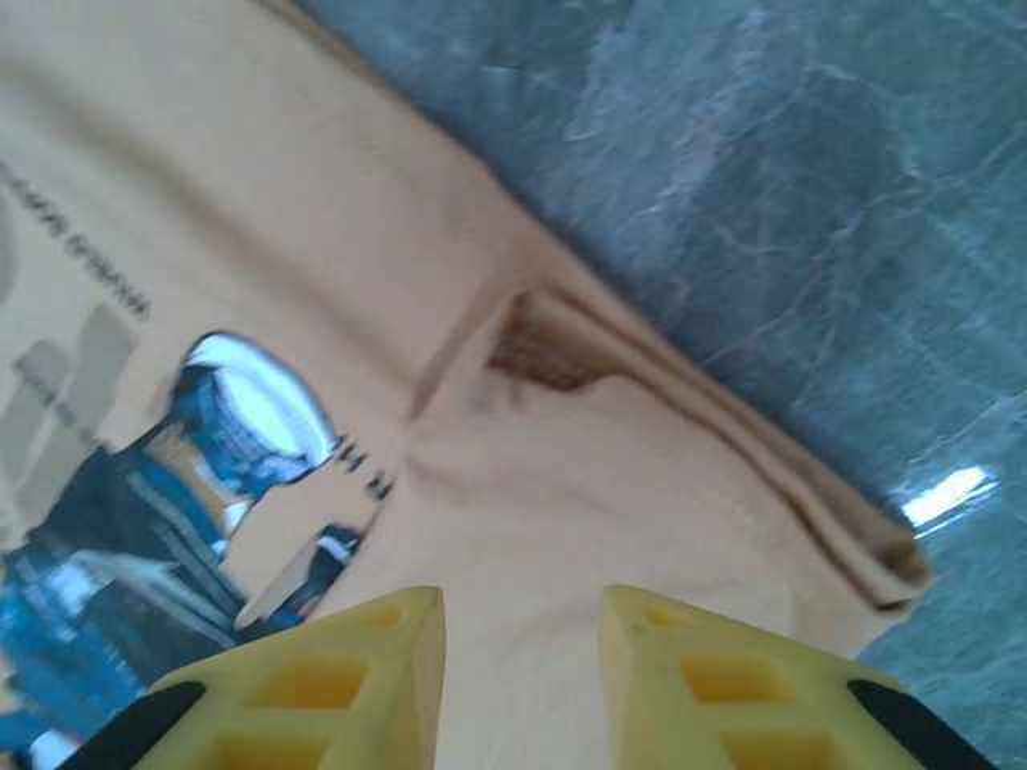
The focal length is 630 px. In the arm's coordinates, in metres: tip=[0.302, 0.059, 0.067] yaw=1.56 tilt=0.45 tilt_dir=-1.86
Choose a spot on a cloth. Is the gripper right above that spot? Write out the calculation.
Cloth: pixel (562, 466)
Spot straight below the gripper: (620, 470)
Gap right in the image ≈ -0.014 m
Gap up in the image ≈ -0.001 m
Image right, in the arm's axes = (cos(yaw), sin(yaw)) = (cos(1.56), sin(1.56)) = (0.011, 1.000)
Image up, in the arm's axes = (-sin(yaw), cos(yaw)) = (-1.000, 0.011)
Move = gap right * image right + gap up * image up = -0.014 * (0.011, 1.000) + (-0.001) * (-1.000, 0.011) = (0.001, -0.014) m
Target = tip + move = (0.302, 0.059) + (0.001, -0.014) = (0.303, 0.045) m
Length of the move = sqrt(0.001^2 + (-0.014)^2) = 0.014 m
Lined up (within 0.02 m)? 0.014 < 0.02, so yes
